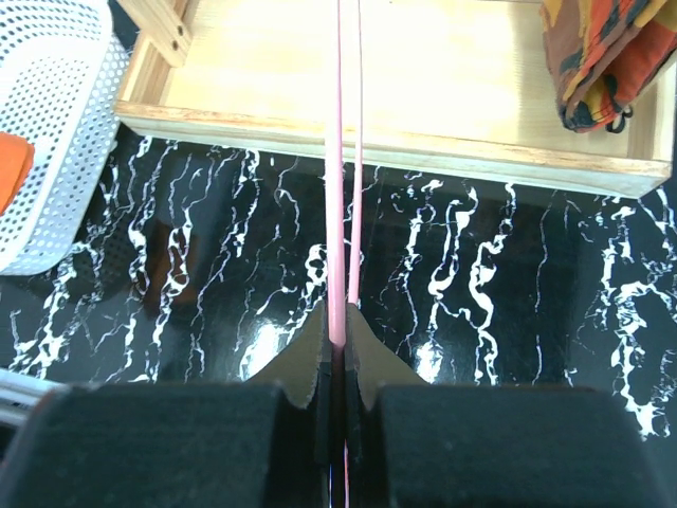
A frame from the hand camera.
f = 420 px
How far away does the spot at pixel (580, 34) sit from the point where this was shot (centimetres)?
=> 27.6 centimetres or so.
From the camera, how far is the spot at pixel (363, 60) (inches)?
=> I'd estimate 19.0 inches.
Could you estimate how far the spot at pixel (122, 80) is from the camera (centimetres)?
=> Looks like 48.2 centimetres.
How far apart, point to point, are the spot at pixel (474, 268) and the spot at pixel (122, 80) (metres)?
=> Roughly 0.453 metres.
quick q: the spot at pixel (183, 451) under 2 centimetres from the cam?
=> no
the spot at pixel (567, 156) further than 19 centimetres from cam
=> yes
